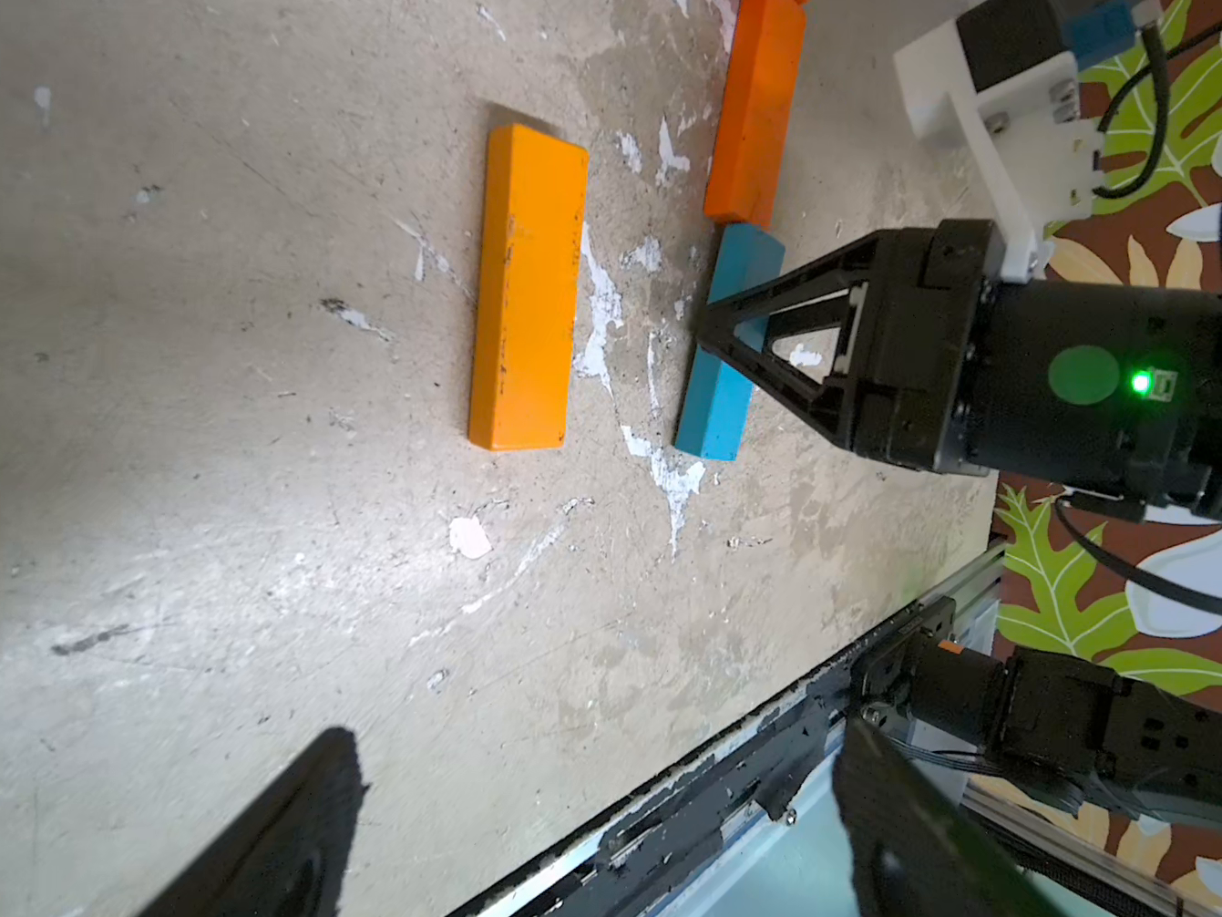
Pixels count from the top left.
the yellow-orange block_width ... 1.2 inches
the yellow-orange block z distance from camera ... 7.1 inches
